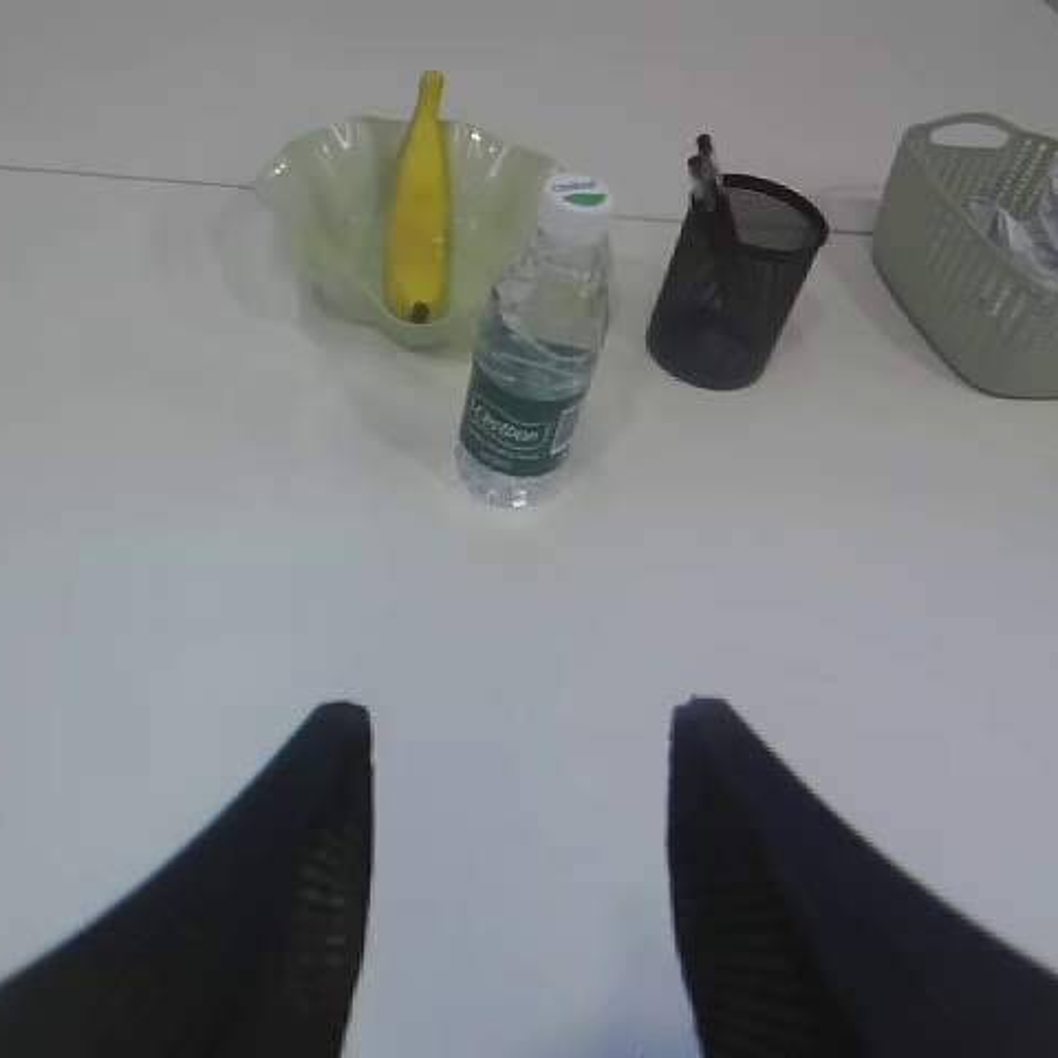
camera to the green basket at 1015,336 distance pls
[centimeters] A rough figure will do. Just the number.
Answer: 69
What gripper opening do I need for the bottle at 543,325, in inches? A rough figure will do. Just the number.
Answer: 2
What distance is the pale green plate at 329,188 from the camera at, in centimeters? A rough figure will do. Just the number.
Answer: 69
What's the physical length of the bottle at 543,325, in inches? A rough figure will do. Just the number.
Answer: 7
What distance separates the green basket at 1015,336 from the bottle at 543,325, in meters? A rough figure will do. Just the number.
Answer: 0.36
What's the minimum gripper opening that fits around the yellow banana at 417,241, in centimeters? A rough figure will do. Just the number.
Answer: 3
